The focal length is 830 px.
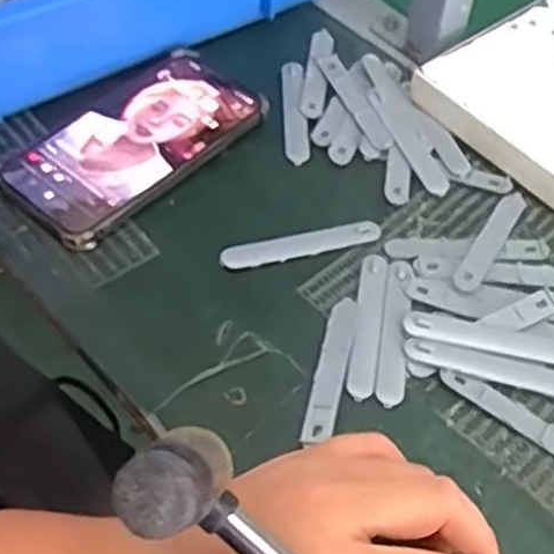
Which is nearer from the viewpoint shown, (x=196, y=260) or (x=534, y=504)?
(x=534, y=504)

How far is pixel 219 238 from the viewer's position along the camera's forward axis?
487 millimetres

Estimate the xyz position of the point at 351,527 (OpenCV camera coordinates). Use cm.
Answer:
(2.8, 9.6, 31.1)

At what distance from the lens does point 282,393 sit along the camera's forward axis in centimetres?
42.7

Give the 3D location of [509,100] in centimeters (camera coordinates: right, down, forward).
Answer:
(14.7, -11.2, 53.0)

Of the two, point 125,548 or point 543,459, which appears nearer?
point 125,548

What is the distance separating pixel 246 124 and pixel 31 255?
157mm

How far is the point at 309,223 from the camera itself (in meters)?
0.495

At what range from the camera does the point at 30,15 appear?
478 mm

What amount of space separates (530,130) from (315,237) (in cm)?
15.4

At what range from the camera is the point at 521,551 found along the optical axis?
1.247 feet

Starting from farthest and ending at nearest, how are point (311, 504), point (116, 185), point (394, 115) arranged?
point (394, 115) > point (116, 185) > point (311, 504)

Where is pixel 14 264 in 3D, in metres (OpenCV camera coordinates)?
(-0.147, -0.007, 0.477)

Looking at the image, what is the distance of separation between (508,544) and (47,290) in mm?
274

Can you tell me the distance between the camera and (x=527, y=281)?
1.562ft

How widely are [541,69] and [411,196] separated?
0.428 feet

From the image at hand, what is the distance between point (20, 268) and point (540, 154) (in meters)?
0.315

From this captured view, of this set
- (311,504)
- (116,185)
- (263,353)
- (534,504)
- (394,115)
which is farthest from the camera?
(394,115)

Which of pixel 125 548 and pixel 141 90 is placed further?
pixel 141 90

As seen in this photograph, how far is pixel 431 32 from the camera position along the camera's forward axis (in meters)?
0.581

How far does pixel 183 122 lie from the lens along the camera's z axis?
53.2cm

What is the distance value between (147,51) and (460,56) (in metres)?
0.208

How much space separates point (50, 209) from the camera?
1.589ft
